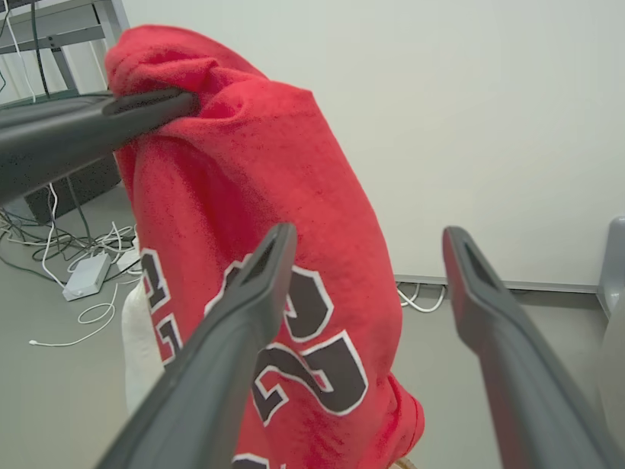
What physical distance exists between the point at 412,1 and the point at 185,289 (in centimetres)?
62.1

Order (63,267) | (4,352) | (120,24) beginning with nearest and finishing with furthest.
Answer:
(120,24), (4,352), (63,267)

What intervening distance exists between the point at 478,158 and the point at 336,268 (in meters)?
0.610

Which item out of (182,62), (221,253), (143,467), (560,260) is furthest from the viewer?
(560,260)

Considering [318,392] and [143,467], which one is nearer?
[143,467]

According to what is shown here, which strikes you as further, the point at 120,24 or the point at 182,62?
the point at 120,24

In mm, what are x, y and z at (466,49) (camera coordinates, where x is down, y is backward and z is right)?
(-311, -578, 255)

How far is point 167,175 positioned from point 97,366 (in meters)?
0.968

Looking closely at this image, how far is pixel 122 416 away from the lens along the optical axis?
2.630 ft

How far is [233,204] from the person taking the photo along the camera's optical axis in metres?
0.148

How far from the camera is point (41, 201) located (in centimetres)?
169.8

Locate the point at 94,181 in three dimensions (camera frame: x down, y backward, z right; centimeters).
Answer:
(-27.4, -207.5, -110.8)

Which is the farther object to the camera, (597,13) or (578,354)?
(578,354)

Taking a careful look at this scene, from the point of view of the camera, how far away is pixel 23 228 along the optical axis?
178.4 cm

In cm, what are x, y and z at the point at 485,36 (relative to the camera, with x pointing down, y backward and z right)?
(-32.5, -55.7, 28.0)

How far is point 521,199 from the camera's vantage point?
26.29 inches

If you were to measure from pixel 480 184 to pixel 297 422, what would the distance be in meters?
0.626

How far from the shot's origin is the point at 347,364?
0.169 m

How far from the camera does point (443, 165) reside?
0.693 m

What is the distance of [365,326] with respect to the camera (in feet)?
0.544

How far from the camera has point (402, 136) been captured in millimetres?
697

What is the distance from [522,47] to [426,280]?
1.703ft

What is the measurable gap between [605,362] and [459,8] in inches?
22.66
